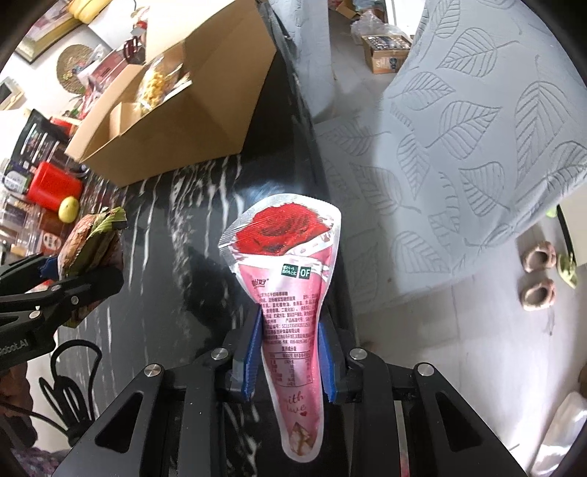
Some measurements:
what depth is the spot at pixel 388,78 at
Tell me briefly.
Around 106.3 cm.
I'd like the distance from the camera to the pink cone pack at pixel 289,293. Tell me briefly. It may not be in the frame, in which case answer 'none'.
Close to 11.3 cm.
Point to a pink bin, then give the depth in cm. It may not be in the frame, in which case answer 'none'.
none
